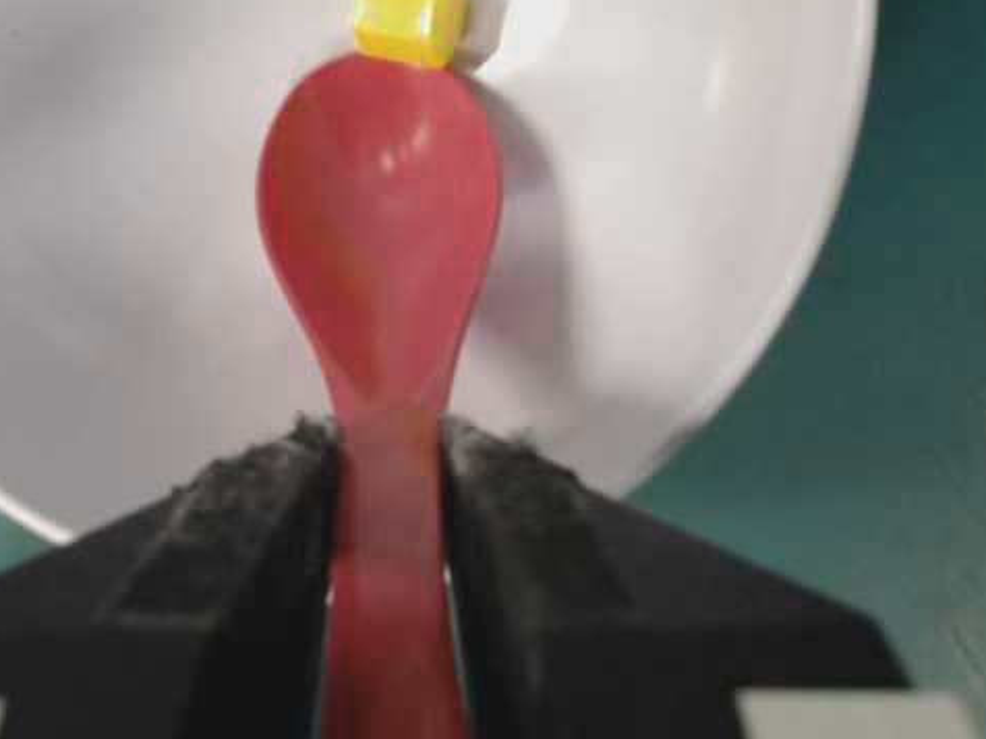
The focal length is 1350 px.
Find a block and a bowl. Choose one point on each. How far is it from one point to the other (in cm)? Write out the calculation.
Block: at (407, 9), depth ≈ 20.1 cm
Bowl: at (48, 191), depth ≈ 21.6 cm
Offset in the image plane ≈ 6.3 cm
Depth offset = 21.6 - 20.1 = 1.5 cm
Distance = √(offset in the image plane² + depth offset²) = √(6.3² + 1.5²) = 6.5 cm
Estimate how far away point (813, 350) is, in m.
0.232
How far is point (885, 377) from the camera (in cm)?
23.0
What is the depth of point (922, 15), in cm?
21.5
